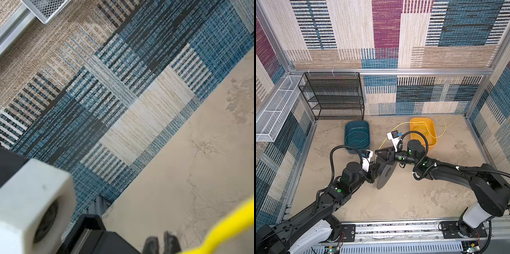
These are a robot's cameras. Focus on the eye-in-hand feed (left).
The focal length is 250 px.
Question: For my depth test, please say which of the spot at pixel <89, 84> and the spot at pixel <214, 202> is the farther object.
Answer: the spot at pixel <89, 84>

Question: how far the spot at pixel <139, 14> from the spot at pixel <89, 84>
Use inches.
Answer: 7.5 inches

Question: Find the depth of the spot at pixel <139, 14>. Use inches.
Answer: 21.8 inches

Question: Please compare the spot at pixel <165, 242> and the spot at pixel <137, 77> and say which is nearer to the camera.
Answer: the spot at pixel <165, 242>

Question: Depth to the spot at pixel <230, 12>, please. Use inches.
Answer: 22.8 inches

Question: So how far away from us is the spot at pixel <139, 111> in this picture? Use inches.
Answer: 25.0 inches

